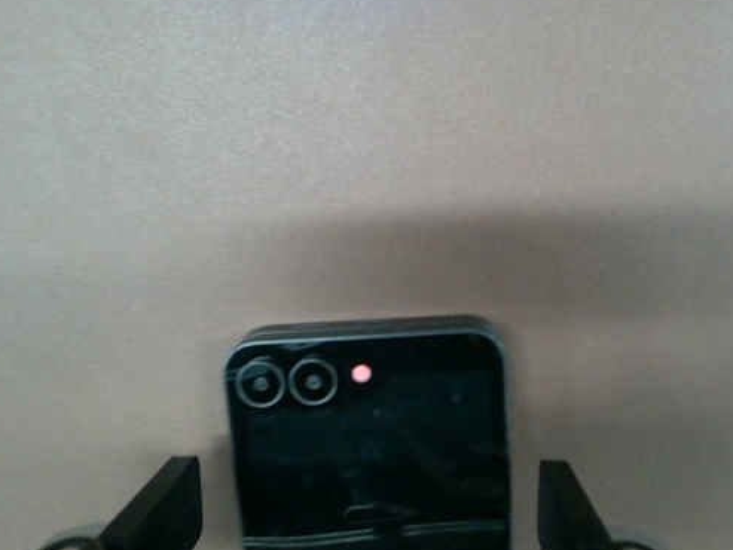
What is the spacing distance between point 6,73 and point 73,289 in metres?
0.06

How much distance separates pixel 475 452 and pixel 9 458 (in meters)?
0.13

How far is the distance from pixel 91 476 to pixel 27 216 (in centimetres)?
7.6

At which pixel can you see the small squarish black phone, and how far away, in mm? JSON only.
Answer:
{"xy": [367, 479], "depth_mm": 145}

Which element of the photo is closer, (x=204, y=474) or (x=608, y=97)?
(x=608, y=97)

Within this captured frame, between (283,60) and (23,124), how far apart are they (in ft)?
0.23

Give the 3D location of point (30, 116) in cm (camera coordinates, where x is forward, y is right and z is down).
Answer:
(15.6, -8.7, -4.1)

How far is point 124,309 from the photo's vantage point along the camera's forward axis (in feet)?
0.53

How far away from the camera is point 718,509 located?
15.7cm

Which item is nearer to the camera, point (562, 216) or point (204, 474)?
point (562, 216)

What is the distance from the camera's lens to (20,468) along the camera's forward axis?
0.570ft

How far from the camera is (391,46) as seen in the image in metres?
0.14

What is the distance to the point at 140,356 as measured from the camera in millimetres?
165

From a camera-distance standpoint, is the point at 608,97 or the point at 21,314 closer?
the point at 608,97

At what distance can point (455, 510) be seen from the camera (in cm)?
14.5

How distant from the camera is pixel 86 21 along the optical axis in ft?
0.49

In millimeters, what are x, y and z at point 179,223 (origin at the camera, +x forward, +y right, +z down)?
(157, -49, -14)

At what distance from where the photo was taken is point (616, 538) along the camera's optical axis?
161mm
